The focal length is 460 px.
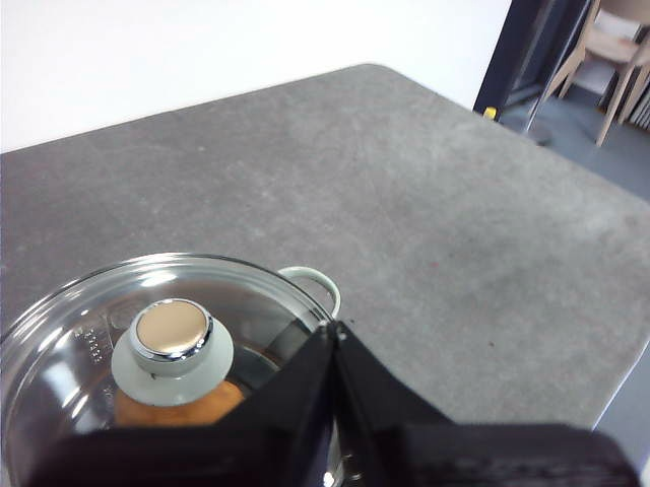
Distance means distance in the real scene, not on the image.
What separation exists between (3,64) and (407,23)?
0.820 metres

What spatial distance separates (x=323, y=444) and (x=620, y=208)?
81.9 centimetres

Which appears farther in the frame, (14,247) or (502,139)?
(502,139)

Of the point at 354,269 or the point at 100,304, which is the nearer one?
the point at 100,304

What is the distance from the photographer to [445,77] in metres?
1.323

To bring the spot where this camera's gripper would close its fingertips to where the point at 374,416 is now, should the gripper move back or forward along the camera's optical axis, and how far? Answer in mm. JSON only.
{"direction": "back", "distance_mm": 43}

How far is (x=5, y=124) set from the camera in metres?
0.625

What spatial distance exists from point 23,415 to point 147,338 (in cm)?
11.5

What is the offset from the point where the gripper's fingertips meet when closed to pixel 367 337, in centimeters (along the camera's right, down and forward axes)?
(3.7, 7.4, 38.9)

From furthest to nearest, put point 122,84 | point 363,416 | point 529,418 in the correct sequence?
point 122,84, point 529,418, point 363,416

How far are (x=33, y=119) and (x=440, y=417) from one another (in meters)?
0.743

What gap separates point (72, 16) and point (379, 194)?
478mm

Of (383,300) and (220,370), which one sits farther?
(383,300)

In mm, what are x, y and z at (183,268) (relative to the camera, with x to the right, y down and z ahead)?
(-122, 20, 376)

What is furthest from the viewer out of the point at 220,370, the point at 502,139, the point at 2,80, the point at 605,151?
the point at 605,151

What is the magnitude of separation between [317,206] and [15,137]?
43.0 centimetres

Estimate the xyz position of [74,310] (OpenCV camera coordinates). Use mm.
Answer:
(-189, 49, 339)

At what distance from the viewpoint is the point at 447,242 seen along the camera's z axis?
644 mm

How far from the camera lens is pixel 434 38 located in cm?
117.7

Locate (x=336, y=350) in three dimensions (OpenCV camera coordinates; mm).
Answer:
(1, 25, 110)

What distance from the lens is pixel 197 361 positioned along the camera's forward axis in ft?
0.871

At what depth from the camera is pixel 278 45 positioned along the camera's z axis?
859 mm

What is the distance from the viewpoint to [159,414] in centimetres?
27.1

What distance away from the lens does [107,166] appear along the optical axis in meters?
0.653

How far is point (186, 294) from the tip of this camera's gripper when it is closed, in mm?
276

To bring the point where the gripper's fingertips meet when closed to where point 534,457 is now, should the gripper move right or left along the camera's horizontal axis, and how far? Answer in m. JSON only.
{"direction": "right", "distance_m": 0.022}

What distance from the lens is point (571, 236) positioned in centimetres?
69.4
